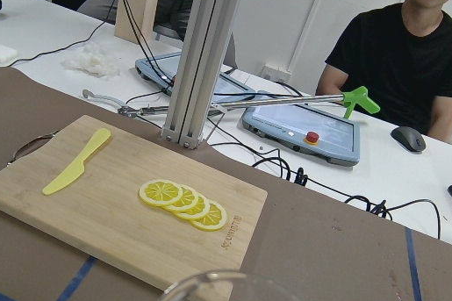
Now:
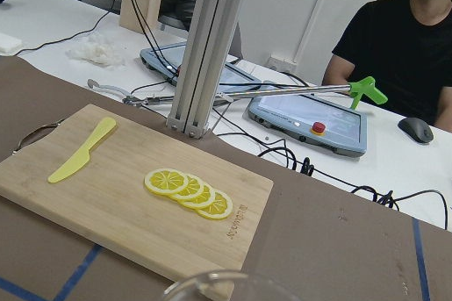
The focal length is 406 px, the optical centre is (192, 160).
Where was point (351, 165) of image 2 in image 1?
[344, 174]
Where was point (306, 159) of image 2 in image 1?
[300, 169]
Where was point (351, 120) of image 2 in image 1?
[344, 130]
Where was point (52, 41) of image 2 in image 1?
[47, 51]
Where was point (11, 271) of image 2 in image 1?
[5, 284]
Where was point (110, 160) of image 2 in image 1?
[104, 171]
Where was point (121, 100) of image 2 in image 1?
[116, 110]
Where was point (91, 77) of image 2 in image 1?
[86, 87]
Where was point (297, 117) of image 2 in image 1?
[291, 126]
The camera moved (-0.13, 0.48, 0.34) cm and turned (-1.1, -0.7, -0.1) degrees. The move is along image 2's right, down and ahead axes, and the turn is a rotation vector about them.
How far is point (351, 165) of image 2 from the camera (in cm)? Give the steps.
Match in image 1: (344, 174)
Lens distortion: small
Corrected for the turn = (344, 174) rotated by (1.1, 0.7, 0.1) degrees = (350, 167)
Parallax in y = 167 - 165 = 2 px, too small to triangulate
Depth by eye ~ 94.8 cm
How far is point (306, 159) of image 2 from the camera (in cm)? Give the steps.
Match in image 1: (300, 169)
Lens distortion: small
Corrected for the turn = (300, 169) rotated by (1.1, 0.7, 0.1) degrees = (305, 161)
Parallax in y = 161 - 159 = 2 px, too small to triangulate
Depth by eye ~ 74.7 cm
